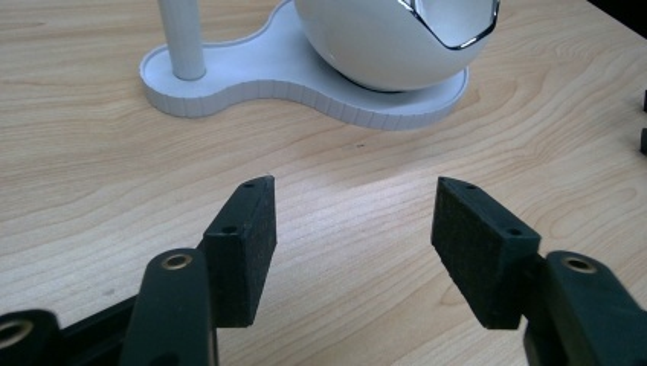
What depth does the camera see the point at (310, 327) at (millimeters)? 153 mm
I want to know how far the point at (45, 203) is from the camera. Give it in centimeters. 16.1 cm
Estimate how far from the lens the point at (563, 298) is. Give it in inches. 2.3 in
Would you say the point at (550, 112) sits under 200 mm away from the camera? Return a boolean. False
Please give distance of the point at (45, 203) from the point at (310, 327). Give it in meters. 0.143 m
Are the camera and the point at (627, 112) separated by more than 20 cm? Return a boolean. True
